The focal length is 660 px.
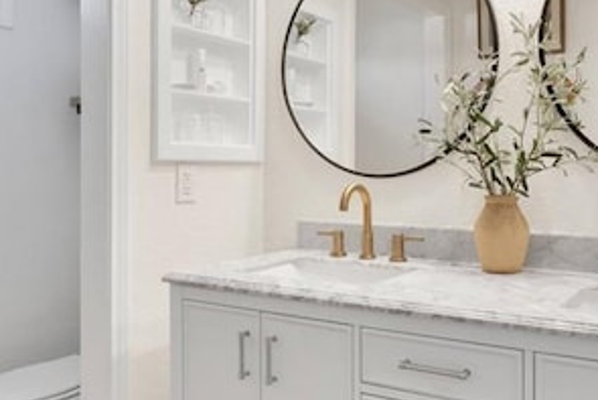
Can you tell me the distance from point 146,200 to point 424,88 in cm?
94

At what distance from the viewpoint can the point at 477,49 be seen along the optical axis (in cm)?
198

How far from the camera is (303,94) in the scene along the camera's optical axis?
2.37 meters

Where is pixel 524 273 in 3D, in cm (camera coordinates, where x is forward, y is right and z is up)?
(180, 63, -20)

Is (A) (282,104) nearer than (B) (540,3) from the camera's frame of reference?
No

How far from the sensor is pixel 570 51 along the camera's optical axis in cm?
183

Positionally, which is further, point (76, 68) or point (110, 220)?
point (76, 68)

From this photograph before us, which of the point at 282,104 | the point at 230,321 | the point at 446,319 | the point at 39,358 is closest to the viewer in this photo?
the point at 446,319

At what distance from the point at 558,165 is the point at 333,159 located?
0.77 meters

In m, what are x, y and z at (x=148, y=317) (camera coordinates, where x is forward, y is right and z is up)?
(2.08, -0.45, -0.36)

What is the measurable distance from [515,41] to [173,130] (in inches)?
43.0

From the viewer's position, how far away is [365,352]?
154cm

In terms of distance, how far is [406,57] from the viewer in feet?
7.03

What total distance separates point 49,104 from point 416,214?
166 cm

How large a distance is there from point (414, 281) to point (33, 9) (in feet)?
6.61

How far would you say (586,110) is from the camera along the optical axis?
5.91 ft

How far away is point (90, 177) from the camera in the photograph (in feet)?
6.53

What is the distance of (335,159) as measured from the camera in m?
2.29

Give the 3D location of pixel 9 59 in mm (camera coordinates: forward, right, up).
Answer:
(2727, -1142, 557)

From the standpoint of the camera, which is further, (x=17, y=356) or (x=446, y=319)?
(x=17, y=356)

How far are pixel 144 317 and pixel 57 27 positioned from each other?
1.47 meters

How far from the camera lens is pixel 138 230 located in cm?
203

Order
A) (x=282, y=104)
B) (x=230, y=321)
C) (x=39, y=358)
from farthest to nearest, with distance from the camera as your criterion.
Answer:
(x=39, y=358)
(x=282, y=104)
(x=230, y=321)
